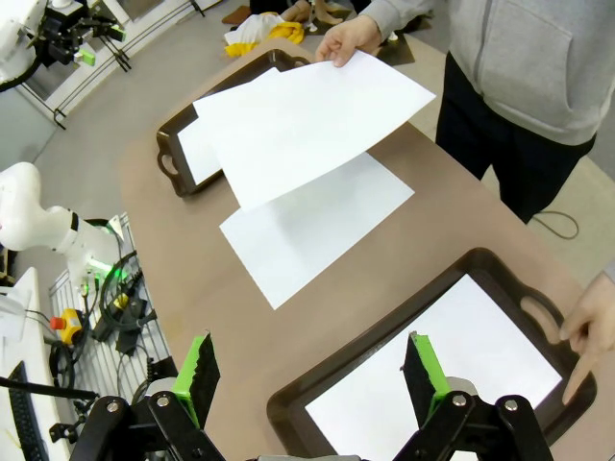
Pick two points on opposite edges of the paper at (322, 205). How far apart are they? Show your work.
True span ≈ 29.4 cm
Opposite edges: (246, 268), (377, 161)
Span in pixels = √((377 - 246)² + (268 - 161)²) = 169 px
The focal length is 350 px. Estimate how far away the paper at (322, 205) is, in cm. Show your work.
Distance = focal length · true span / span in pixels = 350 · 29.4 / 169 = 60.9 cm
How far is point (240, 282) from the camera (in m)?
0.577
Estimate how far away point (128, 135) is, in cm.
251.4
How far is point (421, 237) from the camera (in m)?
0.510
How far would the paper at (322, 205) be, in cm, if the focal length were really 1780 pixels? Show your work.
Distance = focal length · true span / span in pixels = 1780 · 29.4 / 169 = 309.7 cm
